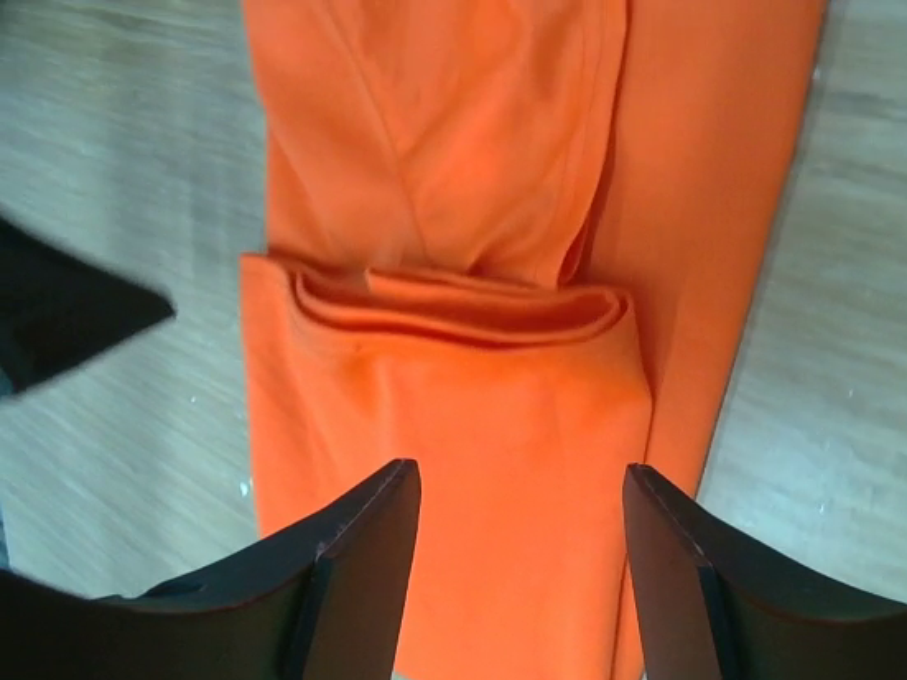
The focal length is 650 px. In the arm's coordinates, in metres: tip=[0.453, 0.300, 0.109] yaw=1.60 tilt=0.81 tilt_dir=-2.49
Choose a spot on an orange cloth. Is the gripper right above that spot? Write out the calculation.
Orange cloth: pixel (524, 190)
Going straight down, the gripper lands at: (640, 401)
Gap right in the image ≈ -0.043 m
Gap up in the image ≈ 0.068 m
Image right, in the arm's axes = (cos(yaw), sin(yaw)) = (cos(1.60), sin(1.60)) = (-0.029, 1.000)
Image up, in the arm's axes = (-sin(yaw), cos(yaw)) = (-1.000, -0.029)
Move = gap right · image right + gap up · image up = -0.043 · (-0.029, 1.000) + 0.068 · (-1.000, -0.029) = (-0.067, -0.045) m
Target = tip + move = (0.453, 0.300) + (-0.067, -0.045) = (0.386, 0.255) m
Distance to move = √((-0.067)² + (-0.045)²) = 0.081 m
Lined up (within 0.02 m)? 0.081 ≥ 0.02, so no
